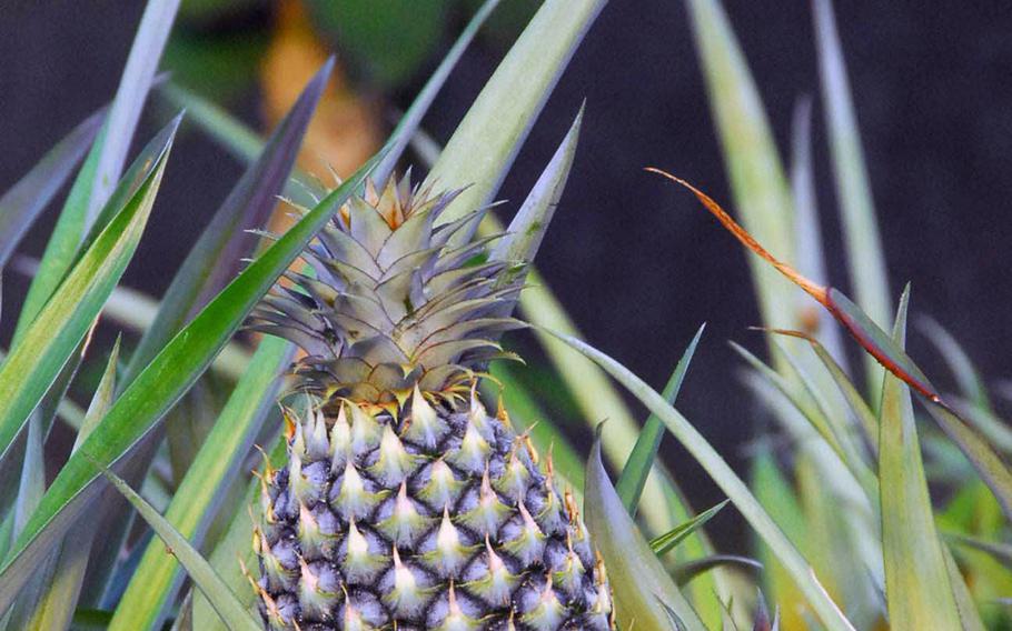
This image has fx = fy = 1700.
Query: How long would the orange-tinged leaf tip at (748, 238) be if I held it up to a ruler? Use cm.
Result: 7.8 cm
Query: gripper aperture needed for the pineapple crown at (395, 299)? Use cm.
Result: 10.1 cm
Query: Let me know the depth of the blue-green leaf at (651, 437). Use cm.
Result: 67.1 cm
